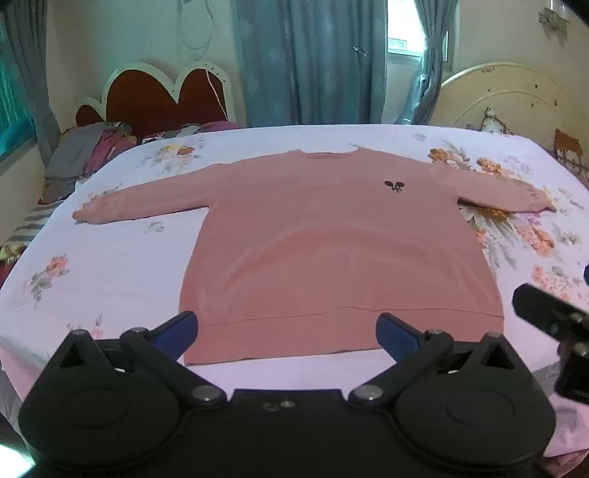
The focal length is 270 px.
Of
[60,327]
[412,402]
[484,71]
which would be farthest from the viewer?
[484,71]

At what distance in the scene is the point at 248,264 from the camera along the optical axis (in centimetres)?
42.0

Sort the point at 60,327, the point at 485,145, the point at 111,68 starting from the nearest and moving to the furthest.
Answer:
the point at 60,327
the point at 485,145
the point at 111,68

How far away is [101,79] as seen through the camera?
1429 mm

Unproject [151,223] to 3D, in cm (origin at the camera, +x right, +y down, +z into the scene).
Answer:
(-28.8, -5.7, 52.1)

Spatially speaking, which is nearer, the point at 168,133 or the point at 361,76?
the point at 361,76

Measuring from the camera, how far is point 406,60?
4.347ft

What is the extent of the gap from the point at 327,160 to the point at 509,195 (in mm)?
498

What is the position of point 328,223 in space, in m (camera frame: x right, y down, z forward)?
(0.069, -0.048, 0.480)

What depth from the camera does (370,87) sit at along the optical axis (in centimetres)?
139.4

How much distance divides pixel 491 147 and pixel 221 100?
1559 mm

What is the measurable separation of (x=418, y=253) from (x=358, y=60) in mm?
1422

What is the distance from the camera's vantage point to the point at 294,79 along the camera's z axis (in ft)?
4.707

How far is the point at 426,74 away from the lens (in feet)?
4.186

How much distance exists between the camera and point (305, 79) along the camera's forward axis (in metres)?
1.423

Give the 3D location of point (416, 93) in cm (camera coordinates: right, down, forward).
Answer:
(80.2, -98.6, 138.3)

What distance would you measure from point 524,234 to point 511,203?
0.112 metres

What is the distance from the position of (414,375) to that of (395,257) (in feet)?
1.210

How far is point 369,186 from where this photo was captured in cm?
56.2

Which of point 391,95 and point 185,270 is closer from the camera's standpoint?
point 185,270

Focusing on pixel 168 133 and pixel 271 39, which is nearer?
pixel 271 39

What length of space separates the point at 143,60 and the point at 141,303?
1912 millimetres

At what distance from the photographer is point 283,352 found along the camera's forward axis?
314mm
